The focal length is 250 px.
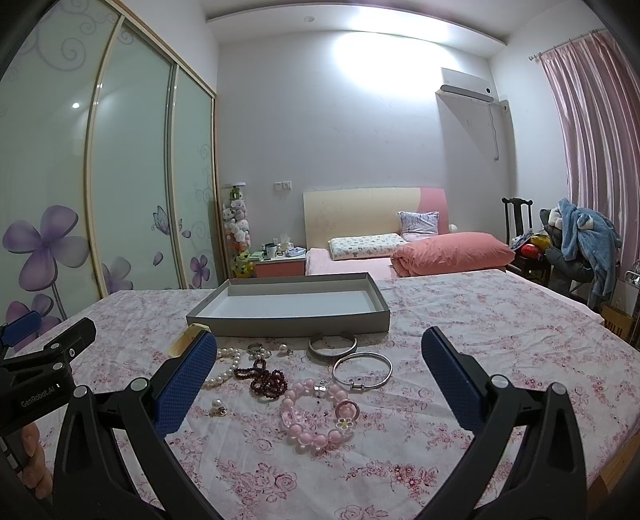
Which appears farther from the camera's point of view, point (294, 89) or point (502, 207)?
point (502, 207)

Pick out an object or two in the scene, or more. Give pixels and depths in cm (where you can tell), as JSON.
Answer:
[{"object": "bracelets", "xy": [316, 412]}, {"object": "grey tray", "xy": [376, 316], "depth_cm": 34.5}, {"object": "floral tablecloth", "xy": [480, 320], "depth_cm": 33.5}]

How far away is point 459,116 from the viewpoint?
85.36 inches

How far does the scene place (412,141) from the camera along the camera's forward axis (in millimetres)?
2243

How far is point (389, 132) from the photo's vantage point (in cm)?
222.5

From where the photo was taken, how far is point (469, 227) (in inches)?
95.12

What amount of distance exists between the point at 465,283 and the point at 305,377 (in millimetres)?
439

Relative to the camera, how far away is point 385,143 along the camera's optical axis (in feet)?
7.384

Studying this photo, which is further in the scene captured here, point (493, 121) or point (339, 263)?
point (493, 121)

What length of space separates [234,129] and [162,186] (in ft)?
3.879

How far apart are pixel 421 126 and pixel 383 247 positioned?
146.3 cm

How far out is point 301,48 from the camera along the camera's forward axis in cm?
199.6

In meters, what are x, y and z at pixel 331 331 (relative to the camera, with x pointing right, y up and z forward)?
(0.017, -0.106, 0.352)

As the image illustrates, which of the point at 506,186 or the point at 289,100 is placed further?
the point at 506,186

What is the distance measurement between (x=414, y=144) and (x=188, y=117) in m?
2.201

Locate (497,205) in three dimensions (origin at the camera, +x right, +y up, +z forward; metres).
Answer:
(2.140, 0.657, 2.369)

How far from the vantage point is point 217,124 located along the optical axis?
2.177 meters

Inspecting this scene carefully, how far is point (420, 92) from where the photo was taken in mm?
2118
